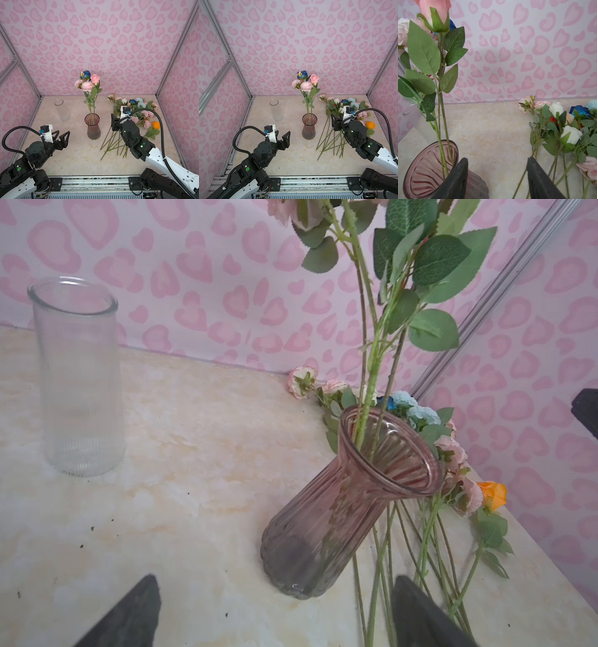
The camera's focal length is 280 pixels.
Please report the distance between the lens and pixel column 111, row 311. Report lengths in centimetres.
24.4cm
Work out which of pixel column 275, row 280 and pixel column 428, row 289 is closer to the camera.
pixel column 428, row 289
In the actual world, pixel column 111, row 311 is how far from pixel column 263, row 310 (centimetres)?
41.5cm
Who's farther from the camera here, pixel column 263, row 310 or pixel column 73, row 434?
pixel column 263, row 310
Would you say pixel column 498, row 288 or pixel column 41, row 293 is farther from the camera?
pixel column 498, row 288
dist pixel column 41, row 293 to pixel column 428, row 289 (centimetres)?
31.9cm
